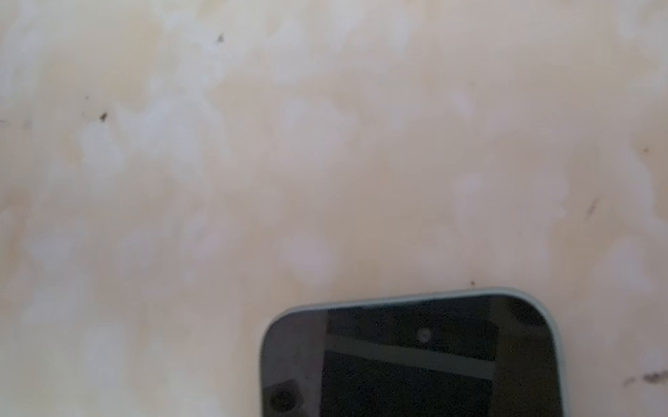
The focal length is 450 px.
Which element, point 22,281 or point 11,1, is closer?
point 22,281

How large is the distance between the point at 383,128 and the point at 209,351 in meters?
0.075

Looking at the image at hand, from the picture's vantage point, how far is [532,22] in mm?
110

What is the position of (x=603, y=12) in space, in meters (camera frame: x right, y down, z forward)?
(0.064, -0.043, 0.104)

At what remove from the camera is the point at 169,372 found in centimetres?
13.4

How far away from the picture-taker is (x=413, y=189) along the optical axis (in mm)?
115

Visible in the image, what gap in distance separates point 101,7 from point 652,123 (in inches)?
6.74

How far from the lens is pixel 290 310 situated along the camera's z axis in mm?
120

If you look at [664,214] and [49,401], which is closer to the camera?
[664,214]

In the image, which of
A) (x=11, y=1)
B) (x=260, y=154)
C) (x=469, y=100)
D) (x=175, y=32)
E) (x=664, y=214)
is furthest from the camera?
(x=11, y=1)

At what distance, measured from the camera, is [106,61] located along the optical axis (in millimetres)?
166

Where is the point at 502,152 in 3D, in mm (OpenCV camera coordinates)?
(41, -12, 107)

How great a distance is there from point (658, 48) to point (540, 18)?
0.090 ft

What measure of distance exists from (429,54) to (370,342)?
7.0 cm

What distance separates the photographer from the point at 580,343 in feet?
0.303

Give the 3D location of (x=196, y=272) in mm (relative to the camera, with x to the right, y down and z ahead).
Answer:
(-38, 18, 137)

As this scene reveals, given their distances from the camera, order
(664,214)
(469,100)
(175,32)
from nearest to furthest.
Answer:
(664,214), (469,100), (175,32)

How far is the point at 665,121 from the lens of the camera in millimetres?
94

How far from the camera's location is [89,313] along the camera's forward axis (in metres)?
0.150

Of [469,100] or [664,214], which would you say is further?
[469,100]

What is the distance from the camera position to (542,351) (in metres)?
0.091

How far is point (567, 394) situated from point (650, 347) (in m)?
0.020

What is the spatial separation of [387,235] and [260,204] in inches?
1.51
